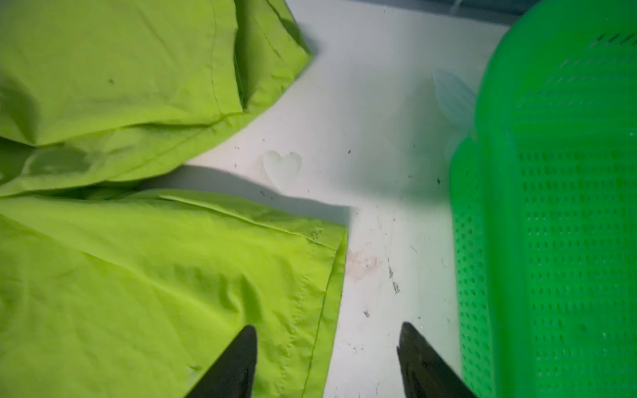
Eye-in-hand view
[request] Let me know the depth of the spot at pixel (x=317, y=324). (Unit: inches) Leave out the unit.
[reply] 6.9
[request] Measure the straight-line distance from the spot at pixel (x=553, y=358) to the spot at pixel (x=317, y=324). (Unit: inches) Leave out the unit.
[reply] 7.4
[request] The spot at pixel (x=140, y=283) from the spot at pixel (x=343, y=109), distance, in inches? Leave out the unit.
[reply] 8.6
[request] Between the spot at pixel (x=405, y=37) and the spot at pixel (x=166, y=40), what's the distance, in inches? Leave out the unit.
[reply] 8.5
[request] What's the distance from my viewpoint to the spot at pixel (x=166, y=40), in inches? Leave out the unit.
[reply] 7.8
